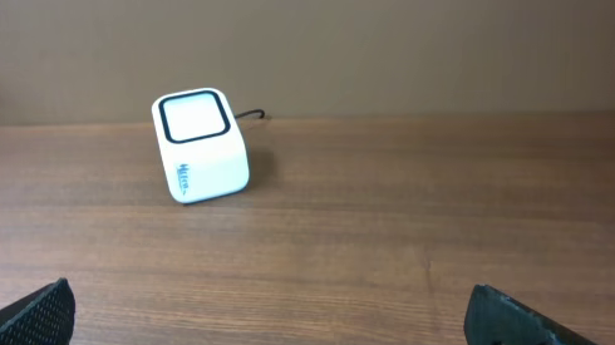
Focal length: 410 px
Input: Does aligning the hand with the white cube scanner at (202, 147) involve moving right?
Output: no
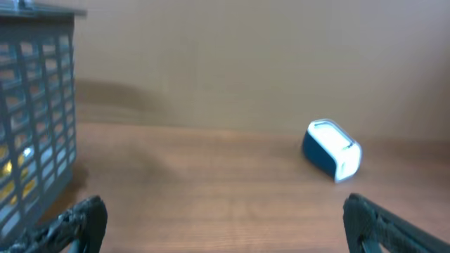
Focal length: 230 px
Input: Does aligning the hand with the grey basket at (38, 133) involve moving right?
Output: no
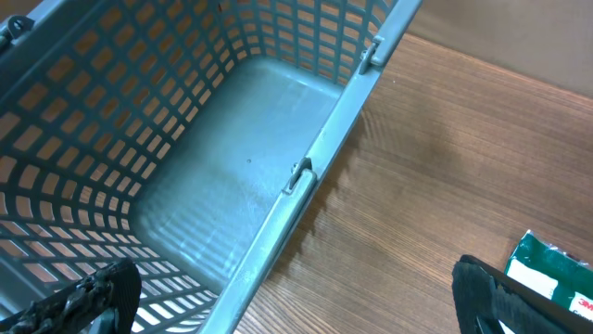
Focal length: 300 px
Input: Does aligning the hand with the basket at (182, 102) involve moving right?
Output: no
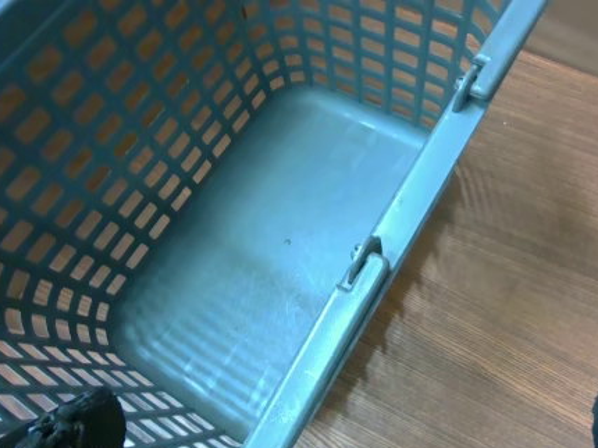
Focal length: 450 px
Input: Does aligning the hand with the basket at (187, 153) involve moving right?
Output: no
